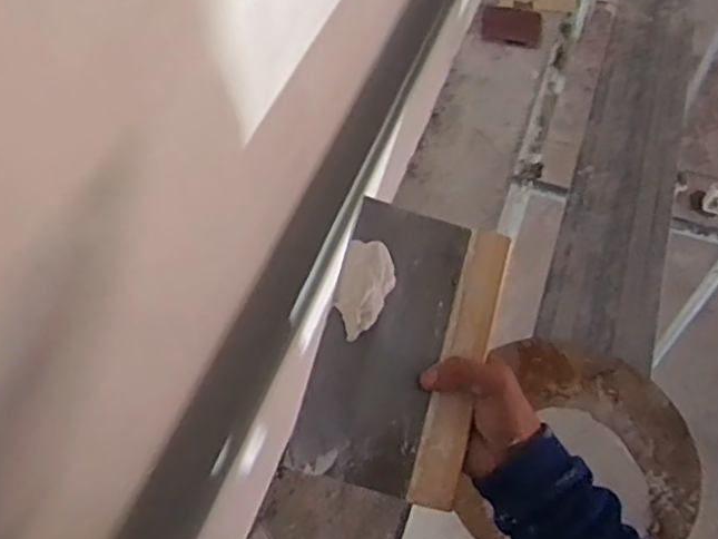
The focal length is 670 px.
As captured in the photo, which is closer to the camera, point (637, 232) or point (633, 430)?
point (633, 430)

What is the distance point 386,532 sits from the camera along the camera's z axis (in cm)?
69.2

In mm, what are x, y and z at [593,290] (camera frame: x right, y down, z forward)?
(607, 53, 1730)

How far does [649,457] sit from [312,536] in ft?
3.60

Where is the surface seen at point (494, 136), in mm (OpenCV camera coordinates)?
(201, -197, 991)

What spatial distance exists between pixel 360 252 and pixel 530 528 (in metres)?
0.22

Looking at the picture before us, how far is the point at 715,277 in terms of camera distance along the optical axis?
220.0 centimetres

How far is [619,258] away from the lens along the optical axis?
179.8cm

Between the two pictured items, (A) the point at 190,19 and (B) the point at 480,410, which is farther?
(A) the point at 190,19

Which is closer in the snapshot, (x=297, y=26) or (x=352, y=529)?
(x=352, y=529)

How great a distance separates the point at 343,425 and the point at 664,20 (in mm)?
2169

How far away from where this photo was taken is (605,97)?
219.3 cm

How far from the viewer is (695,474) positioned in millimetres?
1459

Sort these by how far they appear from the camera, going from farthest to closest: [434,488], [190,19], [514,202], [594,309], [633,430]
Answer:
1. [514,202]
2. [594,309]
3. [633,430]
4. [190,19]
5. [434,488]

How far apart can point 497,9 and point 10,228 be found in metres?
0.93

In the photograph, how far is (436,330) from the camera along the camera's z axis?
476mm

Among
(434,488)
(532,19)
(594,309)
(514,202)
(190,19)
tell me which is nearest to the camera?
(434,488)

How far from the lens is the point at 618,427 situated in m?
1.54

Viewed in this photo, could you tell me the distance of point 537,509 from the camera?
1.488 feet

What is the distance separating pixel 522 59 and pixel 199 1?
65.2cm

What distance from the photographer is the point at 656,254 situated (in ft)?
5.98

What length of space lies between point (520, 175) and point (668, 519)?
103.7 centimetres

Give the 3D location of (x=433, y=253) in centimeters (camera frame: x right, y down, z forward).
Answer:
(5.4, -1.2, 48.5)
